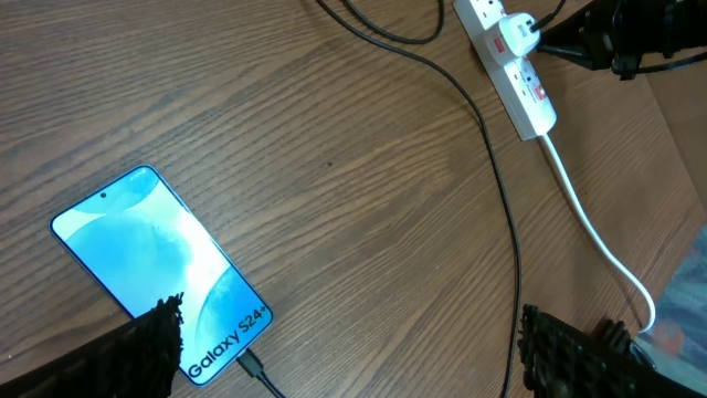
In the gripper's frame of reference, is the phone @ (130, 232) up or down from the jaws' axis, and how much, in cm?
Go 6.1 cm down.

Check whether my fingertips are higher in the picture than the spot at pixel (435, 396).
Yes.

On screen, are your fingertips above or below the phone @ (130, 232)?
The fingertips appear below the phone @ (130, 232) in the photo.

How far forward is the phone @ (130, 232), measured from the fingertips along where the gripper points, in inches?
Approx. 5.8 in.

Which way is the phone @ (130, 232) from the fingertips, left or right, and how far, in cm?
For the phone @ (130, 232): 15.9 cm left.

